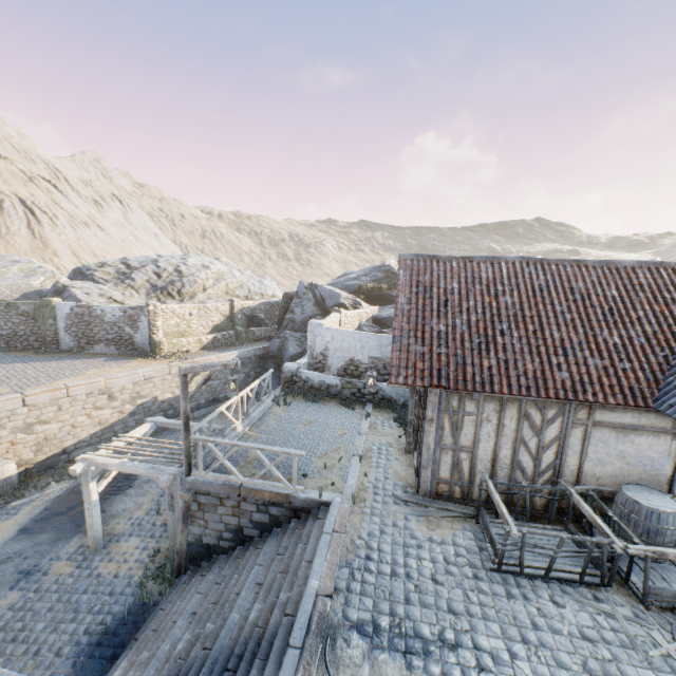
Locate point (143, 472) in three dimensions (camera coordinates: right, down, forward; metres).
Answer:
(-5.48, 3.79, 9.50)

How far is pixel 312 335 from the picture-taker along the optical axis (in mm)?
15273

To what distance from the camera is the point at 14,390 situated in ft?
46.8

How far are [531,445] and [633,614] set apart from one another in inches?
119

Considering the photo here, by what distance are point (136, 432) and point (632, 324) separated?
14903 millimetres

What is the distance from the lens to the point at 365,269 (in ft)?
108

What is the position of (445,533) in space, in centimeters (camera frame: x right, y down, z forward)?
(230, 421, 726)

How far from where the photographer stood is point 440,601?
5734mm

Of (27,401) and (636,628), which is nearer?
(636,628)

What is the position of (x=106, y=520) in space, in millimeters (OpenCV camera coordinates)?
(-8012, 6296, 11680)

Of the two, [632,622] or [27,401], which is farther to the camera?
[27,401]

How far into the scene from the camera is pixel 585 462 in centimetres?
750

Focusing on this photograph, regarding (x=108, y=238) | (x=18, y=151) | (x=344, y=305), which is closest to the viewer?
(x=344, y=305)

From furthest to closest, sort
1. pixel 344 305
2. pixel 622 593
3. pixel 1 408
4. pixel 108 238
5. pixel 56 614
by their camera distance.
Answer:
pixel 108 238 → pixel 344 305 → pixel 1 408 → pixel 56 614 → pixel 622 593

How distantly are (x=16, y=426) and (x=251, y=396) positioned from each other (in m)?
9.76

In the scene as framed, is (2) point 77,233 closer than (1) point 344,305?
No

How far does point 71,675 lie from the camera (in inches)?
285

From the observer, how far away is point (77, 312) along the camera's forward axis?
20.4 metres

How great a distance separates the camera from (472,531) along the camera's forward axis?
7.35 metres

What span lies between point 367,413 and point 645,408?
7.91 meters

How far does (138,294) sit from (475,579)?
93.2 feet

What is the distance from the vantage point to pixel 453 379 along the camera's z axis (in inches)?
304

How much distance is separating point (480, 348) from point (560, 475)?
3322mm
